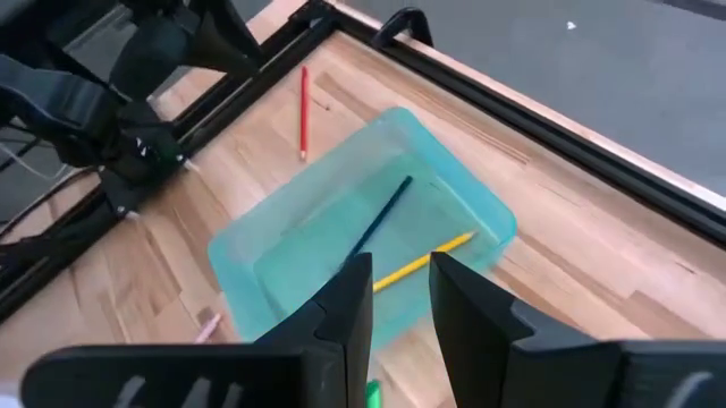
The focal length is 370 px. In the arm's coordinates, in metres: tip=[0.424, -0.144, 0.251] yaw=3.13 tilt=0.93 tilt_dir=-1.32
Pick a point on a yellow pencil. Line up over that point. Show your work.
Yellow pencil: at (465, 237)
Where the gripper would land: (477, 366)
Error right in the picture ≈ 0.005 m (measured parallel to the ground, though from here the point appears left of the landing spot)
Error up in the picture ≈ 0.122 m
Picture right, in the arm's axes = (cos(yaw), sin(yaw)) = (cos(3.13), sin(3.13)) = (-1.000, 0.012)
Picture up, in the arm's axes = (-sin(yaw), cos(yaw)) = (-0.012, -1.000)
Move = error right × picture right + error up × picture up = 0.005 × (-1.000, 0.012) + 0.122 × (-0.012, -1.000) = (-0.006, -0.122) m
New position = tip + move = (0.424, -0.144) + (-0.006, -0.122) = (0.418, -0.266) m
Length of the move = √((-0.006)² + (-0.122)²) = 0.122 m
Lined up to begin with (within 0.02 m)? 0.122 ≥ 0.02, so no
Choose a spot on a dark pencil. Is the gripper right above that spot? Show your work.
Dark pencil: at (410, 179)
Where the gripper would land: (477, 366)
Error right in the picture ≈ -0.048 m
Error up in the picture ≈ 0.199 m
Picture right, in the arm's axes = (cos(yaw), sin(yaw)) = (cos(3.13), sin(3.13)) = (-1.000, 0.012)
Picture up, in the arm's axes = (-sin(yaw), cos(yaw)) = (-0.012, -1.000)
Move = error right × picture right + error up × picture up = -0.048 × (-1.000, 0.012) + 0.199 × (-0.012, -1.000) = (0.046, -0.200) m
New position = tip + move = (0.424, -0.144) + (0.046, -0.200) = (0.470, -0.344) m
Length of the move = √(0.046² + (-0.200)²) = 0.205 m
Lined up (within 0.02 m)? 0.205 ≥ 0.02, so no
